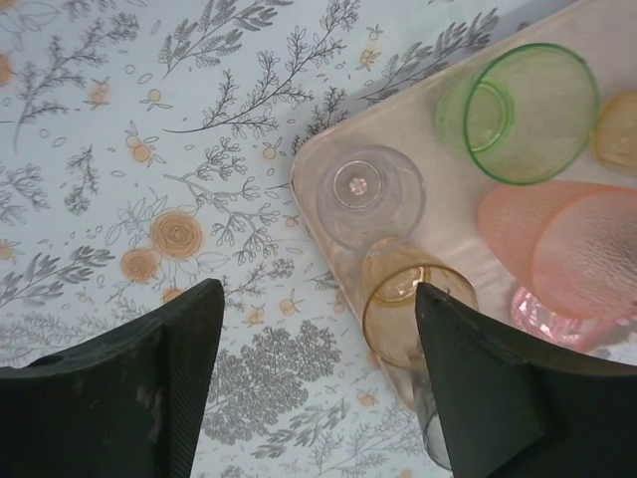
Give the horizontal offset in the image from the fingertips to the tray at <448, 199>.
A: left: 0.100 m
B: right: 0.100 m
B
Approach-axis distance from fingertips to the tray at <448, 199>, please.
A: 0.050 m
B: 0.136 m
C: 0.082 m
B
